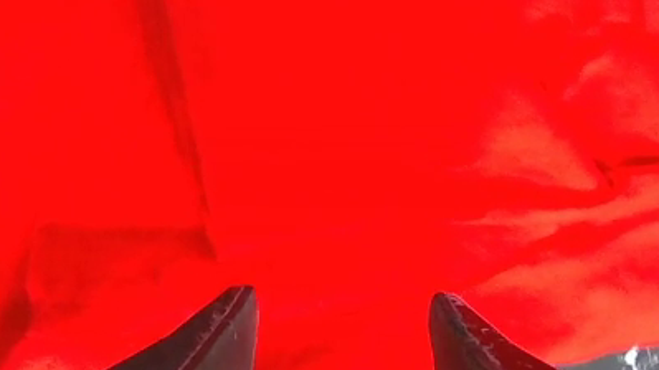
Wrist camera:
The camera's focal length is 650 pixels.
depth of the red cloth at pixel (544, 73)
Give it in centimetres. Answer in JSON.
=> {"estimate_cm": 19.6}
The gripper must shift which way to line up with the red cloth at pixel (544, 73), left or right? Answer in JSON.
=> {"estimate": "right"}
